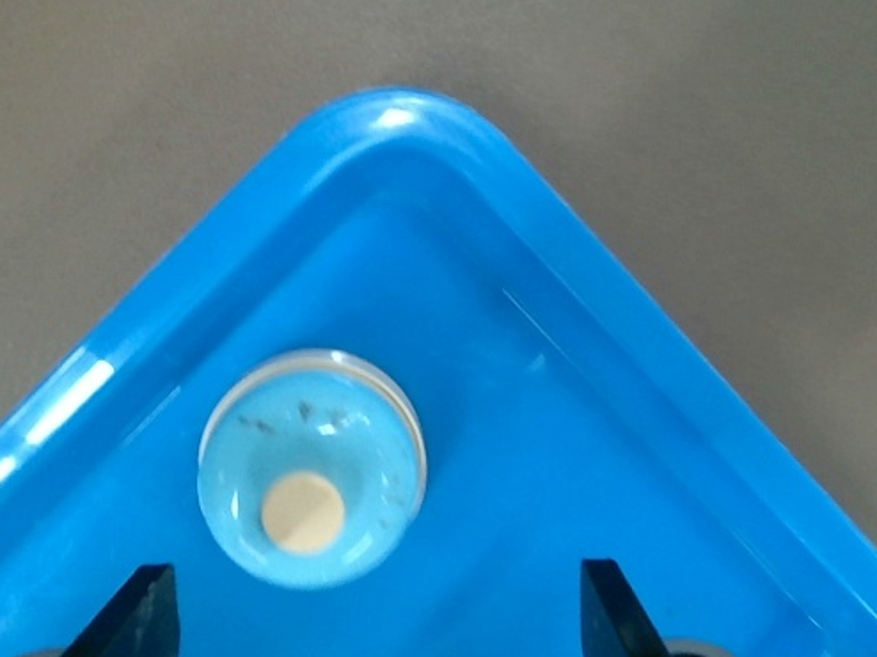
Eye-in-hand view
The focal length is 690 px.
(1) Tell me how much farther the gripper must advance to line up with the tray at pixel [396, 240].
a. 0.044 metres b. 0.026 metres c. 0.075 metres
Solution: a
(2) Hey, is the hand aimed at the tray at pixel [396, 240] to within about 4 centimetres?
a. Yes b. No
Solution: b
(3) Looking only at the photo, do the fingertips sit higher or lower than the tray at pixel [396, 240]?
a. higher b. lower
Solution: b
